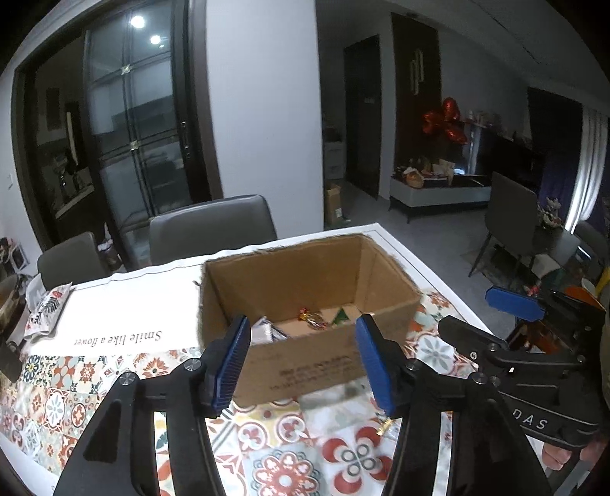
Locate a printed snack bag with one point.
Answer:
(46, 309)

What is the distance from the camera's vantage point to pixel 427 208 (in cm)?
238.8

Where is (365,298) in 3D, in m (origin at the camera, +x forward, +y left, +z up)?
(0.372, -0.099, -0.081)

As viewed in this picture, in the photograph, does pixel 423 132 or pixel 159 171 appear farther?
pixel 423 132

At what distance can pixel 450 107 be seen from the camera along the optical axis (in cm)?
195.1

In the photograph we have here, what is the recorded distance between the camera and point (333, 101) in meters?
3.057

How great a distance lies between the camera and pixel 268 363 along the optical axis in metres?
0.207

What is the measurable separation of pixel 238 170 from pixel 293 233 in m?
0.544

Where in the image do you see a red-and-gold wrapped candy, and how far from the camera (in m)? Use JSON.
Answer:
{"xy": [311, 319], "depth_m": 0.379}

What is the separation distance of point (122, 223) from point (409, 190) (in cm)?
244.1

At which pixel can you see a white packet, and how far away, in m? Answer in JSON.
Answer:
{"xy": [263, 333], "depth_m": 0.337}

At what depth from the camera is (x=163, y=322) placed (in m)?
0.394

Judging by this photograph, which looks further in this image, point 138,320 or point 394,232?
point 394,232

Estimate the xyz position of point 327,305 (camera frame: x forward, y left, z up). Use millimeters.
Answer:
(400, -40, -99)

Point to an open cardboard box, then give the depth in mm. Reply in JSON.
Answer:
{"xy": [305, 363], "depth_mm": 224}

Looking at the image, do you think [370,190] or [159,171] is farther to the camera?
[370,190]

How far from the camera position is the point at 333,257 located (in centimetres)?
34.7

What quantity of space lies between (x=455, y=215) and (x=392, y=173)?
0.969m

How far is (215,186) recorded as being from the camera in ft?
4.073

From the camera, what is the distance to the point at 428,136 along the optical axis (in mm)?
2185

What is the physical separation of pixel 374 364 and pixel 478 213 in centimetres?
337.2
